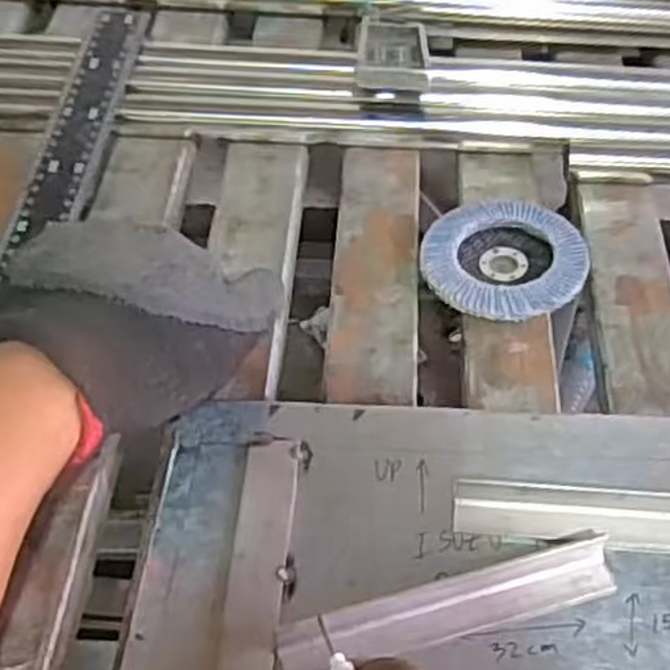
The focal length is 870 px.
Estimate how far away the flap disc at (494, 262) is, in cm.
51.6
